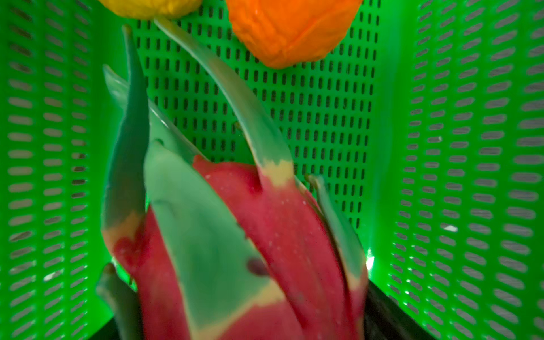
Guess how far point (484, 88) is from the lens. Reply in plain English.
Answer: Around 10.1 cm.
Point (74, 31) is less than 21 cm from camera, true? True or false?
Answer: True
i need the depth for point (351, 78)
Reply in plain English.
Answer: It's 14.7 cm away.
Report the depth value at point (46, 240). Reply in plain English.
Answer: Maybe 10.4 cm.
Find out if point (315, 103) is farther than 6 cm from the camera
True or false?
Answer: True
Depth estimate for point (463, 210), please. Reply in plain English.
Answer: The camera is 10.8 cm from point (463, 210).
